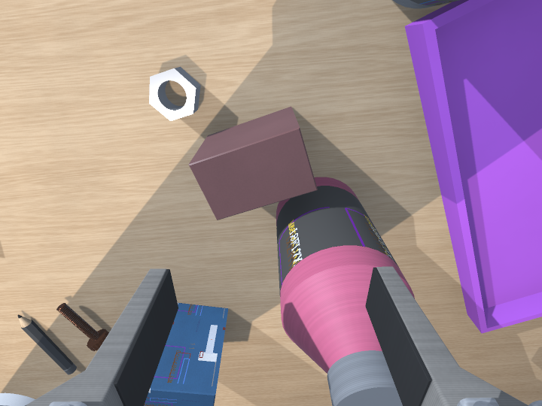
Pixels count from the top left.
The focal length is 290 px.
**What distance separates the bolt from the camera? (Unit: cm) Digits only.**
26.3

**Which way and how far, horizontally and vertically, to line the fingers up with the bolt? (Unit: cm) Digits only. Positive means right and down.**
-17.1, 15.4

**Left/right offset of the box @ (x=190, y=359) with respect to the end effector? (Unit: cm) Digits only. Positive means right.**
-6.2

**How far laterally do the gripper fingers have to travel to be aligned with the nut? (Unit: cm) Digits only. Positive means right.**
-6.4

